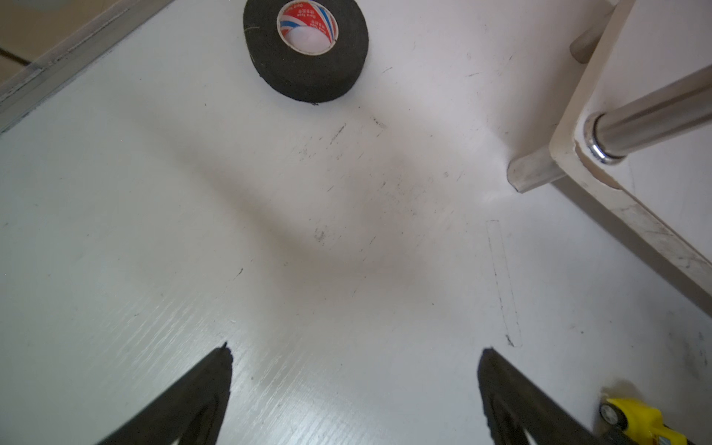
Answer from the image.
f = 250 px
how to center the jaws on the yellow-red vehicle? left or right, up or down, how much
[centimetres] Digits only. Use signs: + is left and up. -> [-19.3, -10.6]
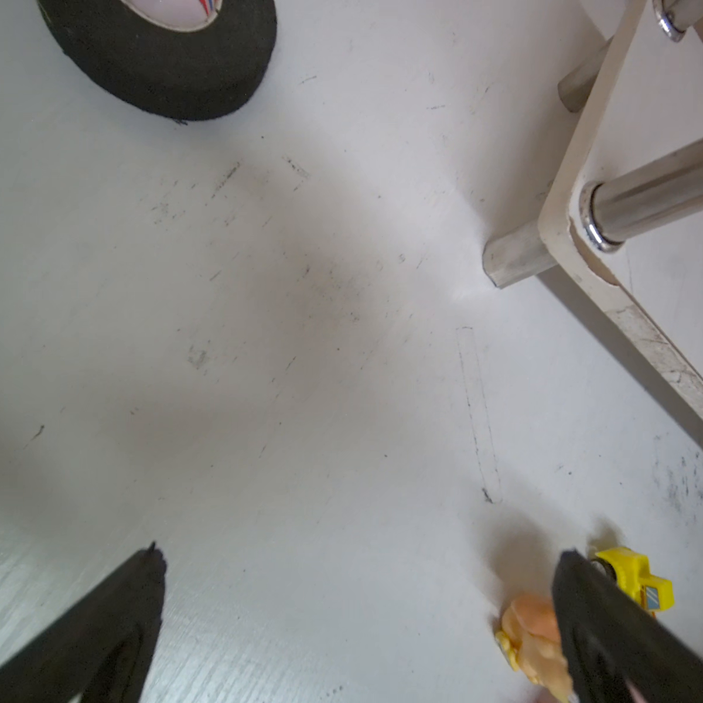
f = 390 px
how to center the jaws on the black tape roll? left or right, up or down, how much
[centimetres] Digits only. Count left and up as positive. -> [6.8, 10.8]
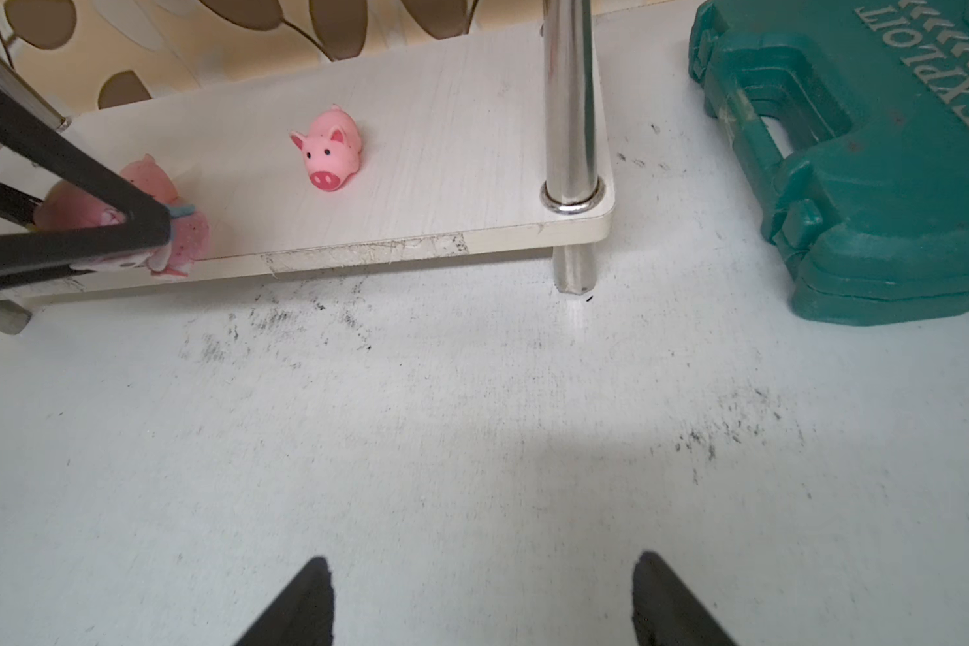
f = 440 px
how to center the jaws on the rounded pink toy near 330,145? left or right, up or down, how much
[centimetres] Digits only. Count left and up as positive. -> [8.5, 6.5]
